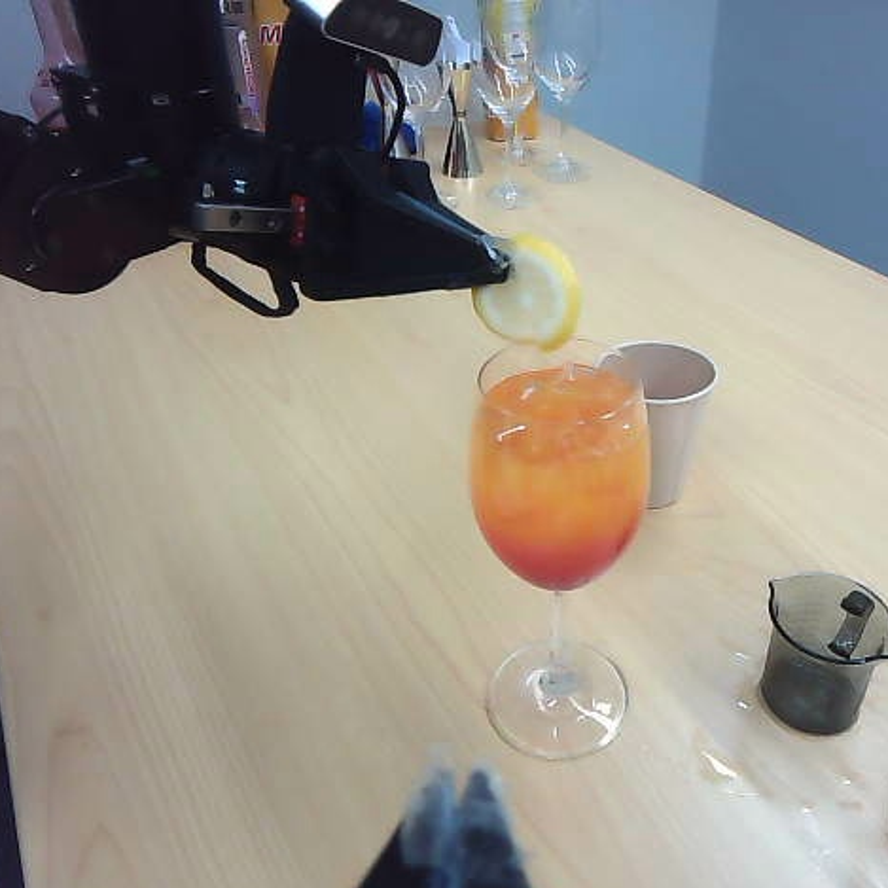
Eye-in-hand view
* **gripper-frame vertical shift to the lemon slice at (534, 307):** down 5.1 cm
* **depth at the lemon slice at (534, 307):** 34.8 cm
